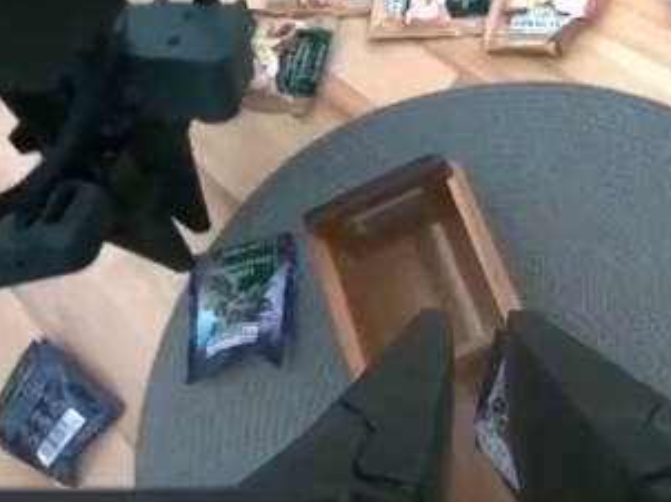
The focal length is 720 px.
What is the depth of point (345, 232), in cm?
34.3
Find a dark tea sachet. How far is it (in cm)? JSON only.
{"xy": [56, 409], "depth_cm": 39.2}
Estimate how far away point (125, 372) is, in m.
0.40
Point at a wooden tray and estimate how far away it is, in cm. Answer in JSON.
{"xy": [403, 243], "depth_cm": 36.8}
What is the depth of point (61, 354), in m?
0.41
